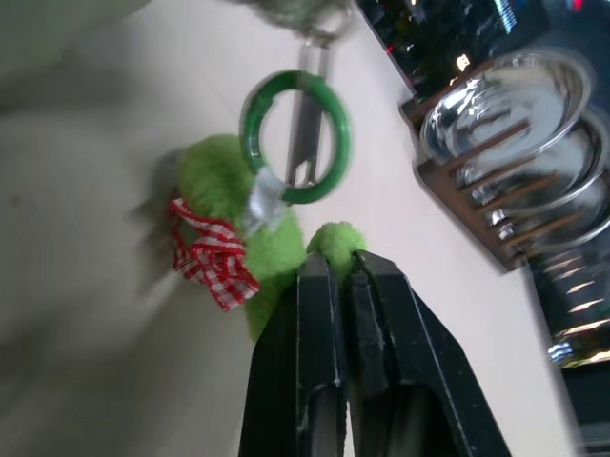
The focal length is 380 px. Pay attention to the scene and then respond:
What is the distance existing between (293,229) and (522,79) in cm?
38.3

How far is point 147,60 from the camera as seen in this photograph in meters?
0.136

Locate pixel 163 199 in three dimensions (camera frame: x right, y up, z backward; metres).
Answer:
(-0.042, 0.009, -0.115)

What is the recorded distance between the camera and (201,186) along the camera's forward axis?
103 mm

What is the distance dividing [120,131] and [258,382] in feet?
0.292

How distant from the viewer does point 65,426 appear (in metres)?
0.074

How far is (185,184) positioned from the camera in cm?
10.7

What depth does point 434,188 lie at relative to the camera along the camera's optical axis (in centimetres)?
35.7

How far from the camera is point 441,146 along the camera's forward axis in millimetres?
378

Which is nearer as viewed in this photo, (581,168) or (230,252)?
(230,252)

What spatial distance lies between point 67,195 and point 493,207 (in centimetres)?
39.3

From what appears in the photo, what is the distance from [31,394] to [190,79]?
12.3cm

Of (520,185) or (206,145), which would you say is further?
(520,185)

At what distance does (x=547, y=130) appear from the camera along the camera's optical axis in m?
0.343

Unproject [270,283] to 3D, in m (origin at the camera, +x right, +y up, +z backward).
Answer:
(-0.007, -0.013, -0.086)

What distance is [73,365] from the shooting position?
0.078 meters

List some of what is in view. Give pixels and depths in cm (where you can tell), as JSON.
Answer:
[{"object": "green ring", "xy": [294, 134]}, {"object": "red-and-white checked bow", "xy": [212, 255], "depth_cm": 8.8}, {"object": "green plush keychain", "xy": [217, 181], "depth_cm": 10.2}]

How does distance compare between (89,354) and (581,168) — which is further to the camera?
(581,168)
